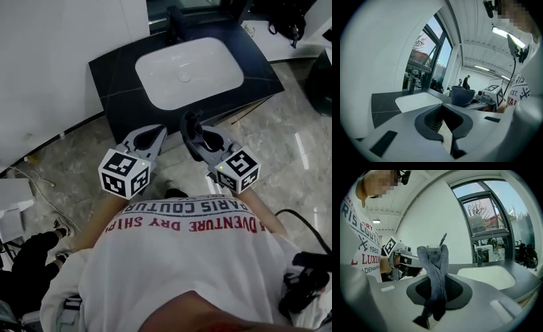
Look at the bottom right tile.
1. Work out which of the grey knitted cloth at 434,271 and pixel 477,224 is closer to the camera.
The grey knitted cloth at 434,271
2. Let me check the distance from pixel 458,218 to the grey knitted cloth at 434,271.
533 mm
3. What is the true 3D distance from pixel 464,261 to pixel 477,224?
616 mm
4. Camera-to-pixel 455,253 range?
464 mm
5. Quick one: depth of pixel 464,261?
428 mm
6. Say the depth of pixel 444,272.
87 mm
